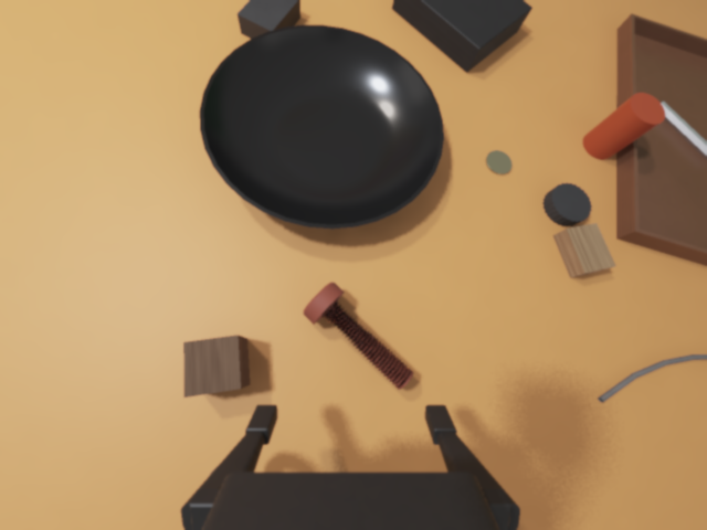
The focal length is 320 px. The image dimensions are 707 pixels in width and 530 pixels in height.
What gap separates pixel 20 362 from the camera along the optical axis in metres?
0.202

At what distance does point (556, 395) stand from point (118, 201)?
0.353m

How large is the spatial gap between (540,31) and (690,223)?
0.245m

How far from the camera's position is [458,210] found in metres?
0.273

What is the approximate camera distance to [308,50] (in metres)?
0.275

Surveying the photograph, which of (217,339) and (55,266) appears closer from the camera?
(217,339)

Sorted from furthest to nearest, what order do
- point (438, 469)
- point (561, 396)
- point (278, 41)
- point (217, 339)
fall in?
point (278, 41) > point (561, 396) > point (438, 469) > point (217, 339)

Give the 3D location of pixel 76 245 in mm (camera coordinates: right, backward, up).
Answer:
(-193, -226, 14)

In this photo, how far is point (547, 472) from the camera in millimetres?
223

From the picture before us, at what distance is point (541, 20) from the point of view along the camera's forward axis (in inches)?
13.94

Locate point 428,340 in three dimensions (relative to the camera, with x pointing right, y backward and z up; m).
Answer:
(0.055, -0.238, -0.056)

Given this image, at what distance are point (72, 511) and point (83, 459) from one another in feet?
0.086

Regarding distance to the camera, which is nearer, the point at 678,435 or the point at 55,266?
the point at 55,266

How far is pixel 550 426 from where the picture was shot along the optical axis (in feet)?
0.759

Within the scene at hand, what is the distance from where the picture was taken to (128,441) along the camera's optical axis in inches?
7.76

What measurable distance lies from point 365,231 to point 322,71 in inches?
5.88

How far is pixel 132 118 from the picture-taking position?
10.17 inches
